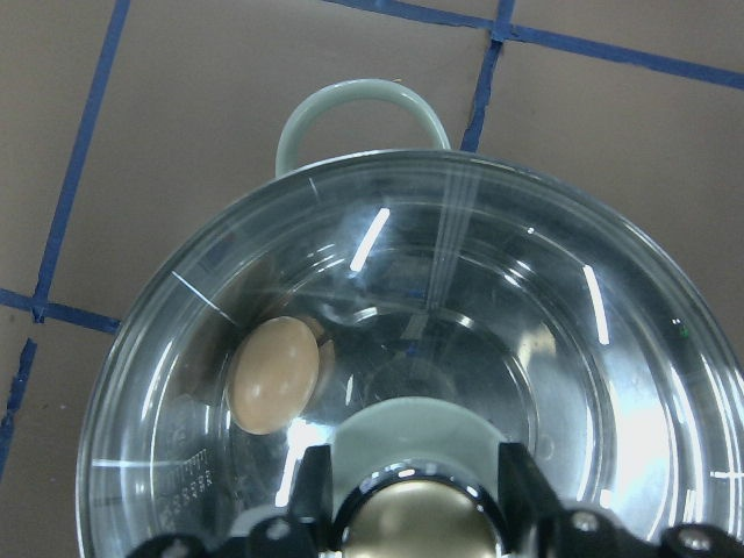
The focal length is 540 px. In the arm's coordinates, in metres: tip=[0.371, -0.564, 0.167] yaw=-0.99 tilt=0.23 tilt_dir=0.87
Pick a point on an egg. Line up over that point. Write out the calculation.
Egg: at (274, 365)
Going straight down, the gripper lands at: (415, 477)
Offset right in the picture ≈ -0.065 m
Offset up in the picture ≈ 0.031 m
Picture right, in the arm's axes = (cos(yaw), sin(yaw)) = (cos(-0.99), sin(-0.99)) = (0.549, -0.836)
Picture up, in the arm's axes = (-sin(yaw), cos(yaw)) = (0.836, 0.549)
Move = offset right × picture right + offset up × picture up = -0.065 × (0.549, -0.836) + 0.031 × (0.836, 0.549) = (-0.010, 0.071) m
Goal = tip + move = (0.371, -0.564) + (-0.010, 0.071) = (0.361, -0.493) m
Distance to move = √((-0.010)² + 0.071²) = 0.072 m
Lined up before the move (within 0.02 m)? 0.072 ≥ 0.02, so no
